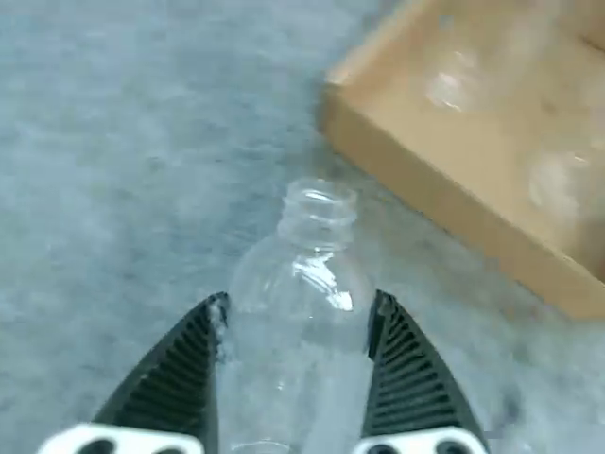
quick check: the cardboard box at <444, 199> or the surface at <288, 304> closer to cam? The surface at <288, 304>.
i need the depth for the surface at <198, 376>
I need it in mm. 96 millimetres.
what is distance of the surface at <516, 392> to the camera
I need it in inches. 6.9 inches.
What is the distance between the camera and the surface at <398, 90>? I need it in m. 0.220 metres.
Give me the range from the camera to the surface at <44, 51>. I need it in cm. 21.6 centimetres.
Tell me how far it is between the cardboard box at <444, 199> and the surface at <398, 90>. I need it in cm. 7.4 centimetres.
